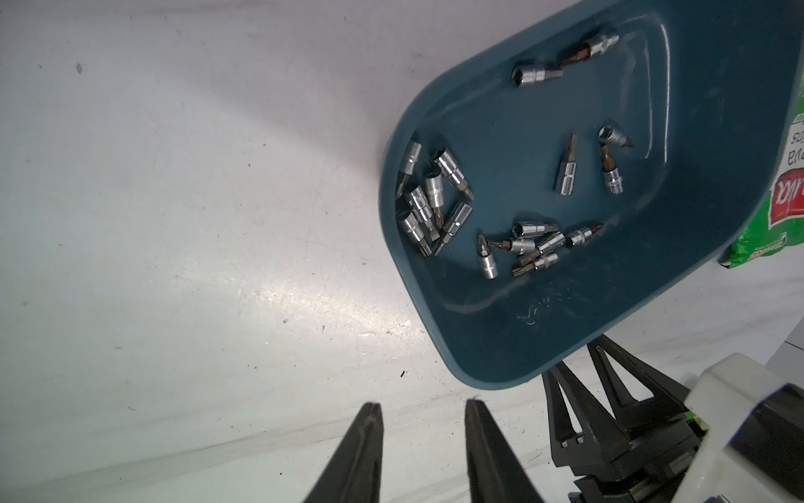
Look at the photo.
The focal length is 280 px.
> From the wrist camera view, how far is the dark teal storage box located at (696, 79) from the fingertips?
The dark teal storage box lies roughly 26.9 cm from the fingertips.
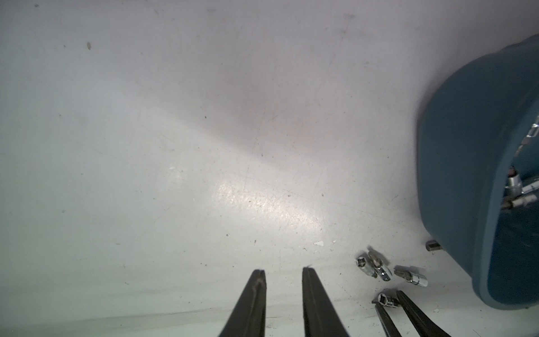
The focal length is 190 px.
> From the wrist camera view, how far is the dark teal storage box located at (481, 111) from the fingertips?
The dark teal storage box lies roughly 13.8 cm from the fingertips.
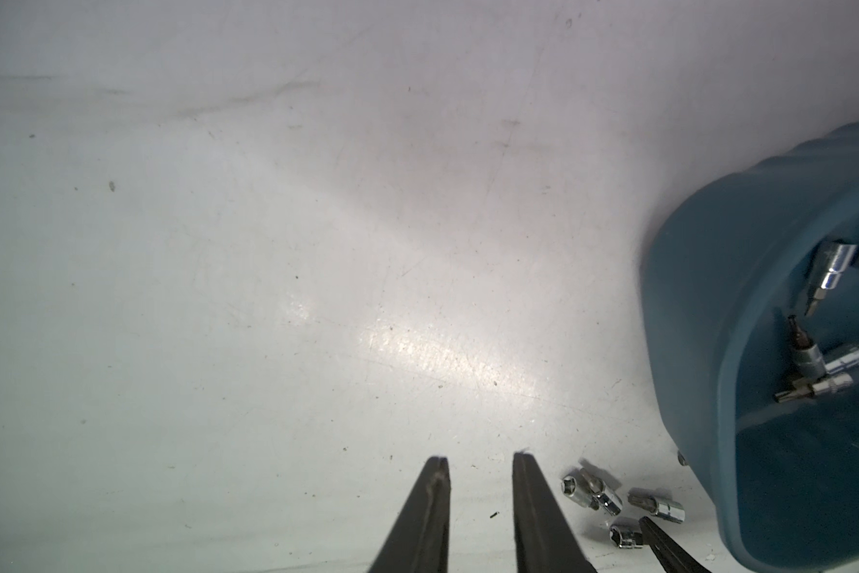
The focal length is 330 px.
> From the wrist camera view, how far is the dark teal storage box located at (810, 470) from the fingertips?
The dark teal storage box lies roughly 18.4 cm from the fingertips.
